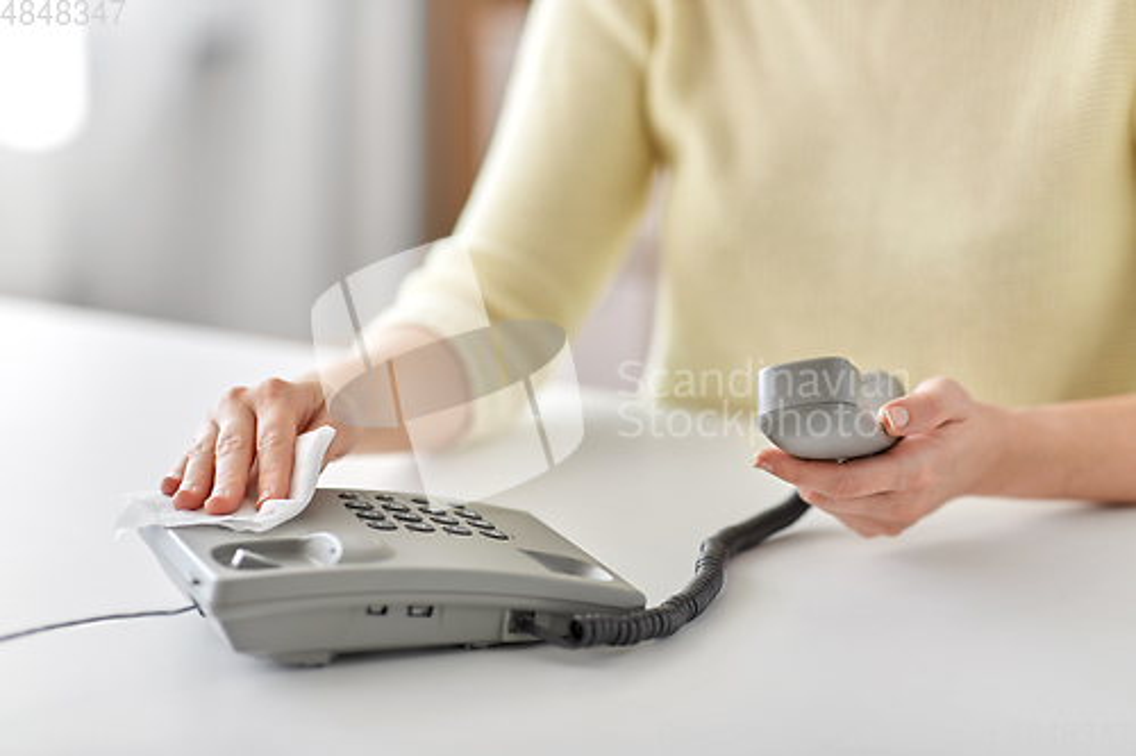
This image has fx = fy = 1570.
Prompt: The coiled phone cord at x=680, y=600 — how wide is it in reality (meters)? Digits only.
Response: 0.014

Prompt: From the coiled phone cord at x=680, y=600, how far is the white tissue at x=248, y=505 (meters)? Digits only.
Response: 0.211

